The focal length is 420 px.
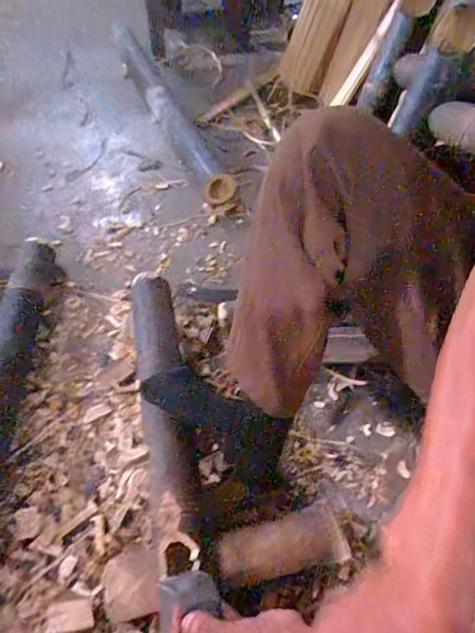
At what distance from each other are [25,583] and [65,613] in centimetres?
7.3

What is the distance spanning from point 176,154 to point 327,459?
81.6cm

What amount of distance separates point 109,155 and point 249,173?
0.39 meters

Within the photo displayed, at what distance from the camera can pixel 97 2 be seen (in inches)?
53.60

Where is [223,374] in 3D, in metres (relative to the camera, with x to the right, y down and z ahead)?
(-0.024, 0.099, 0.708)

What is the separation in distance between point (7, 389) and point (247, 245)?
0.53 m

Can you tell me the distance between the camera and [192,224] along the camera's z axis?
0.94 meters

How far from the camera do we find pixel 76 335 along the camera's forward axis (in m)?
0.78

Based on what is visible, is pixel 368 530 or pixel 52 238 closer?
pixel 368 530

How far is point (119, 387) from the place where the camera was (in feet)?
2.34

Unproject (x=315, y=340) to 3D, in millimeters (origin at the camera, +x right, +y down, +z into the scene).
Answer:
(128, 39, 685)

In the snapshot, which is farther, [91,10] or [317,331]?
[91,10]

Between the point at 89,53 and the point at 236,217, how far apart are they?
1.01 metres

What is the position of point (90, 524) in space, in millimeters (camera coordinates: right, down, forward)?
(-206, 292, 582)

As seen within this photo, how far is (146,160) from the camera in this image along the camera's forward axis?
106.7 centimetres

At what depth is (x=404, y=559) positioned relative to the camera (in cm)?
25.1

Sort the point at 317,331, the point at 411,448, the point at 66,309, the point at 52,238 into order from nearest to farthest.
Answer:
the point at 411,448 → the point at 317,331 → the point at 66,309 → the point at 52,238

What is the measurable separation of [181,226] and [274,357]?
0.41 metres

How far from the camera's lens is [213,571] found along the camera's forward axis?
1.670 feet

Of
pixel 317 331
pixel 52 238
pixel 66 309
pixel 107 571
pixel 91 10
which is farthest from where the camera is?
pixel 91 10

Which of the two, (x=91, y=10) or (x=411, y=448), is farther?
(x=91, y=10)

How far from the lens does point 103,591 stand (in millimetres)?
533

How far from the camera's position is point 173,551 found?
1.614 feet
